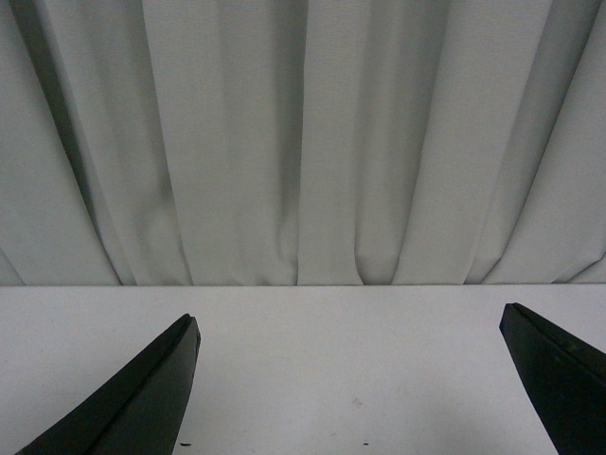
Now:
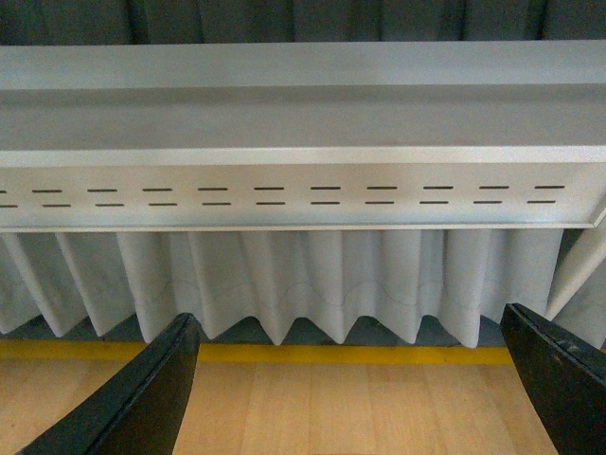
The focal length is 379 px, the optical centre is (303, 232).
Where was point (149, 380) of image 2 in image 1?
on the gripper
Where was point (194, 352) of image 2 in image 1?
on the gripper
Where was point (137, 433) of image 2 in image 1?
on the gripper
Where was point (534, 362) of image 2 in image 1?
on the gripper
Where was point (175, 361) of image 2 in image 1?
on the gripper
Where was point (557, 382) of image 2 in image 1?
on the gripper
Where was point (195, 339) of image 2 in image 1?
on the gripper
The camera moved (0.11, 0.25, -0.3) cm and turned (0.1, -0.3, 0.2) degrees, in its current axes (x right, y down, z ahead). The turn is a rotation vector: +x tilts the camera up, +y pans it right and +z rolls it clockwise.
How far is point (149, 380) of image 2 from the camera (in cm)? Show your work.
In image 1: it moves with the camera, so can't triangulate
Depth ≈ 7.5 cm
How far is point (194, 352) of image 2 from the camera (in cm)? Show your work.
In image 1: it moves with the camera, so can't triangulate
Depth ≈ 9.6 cm
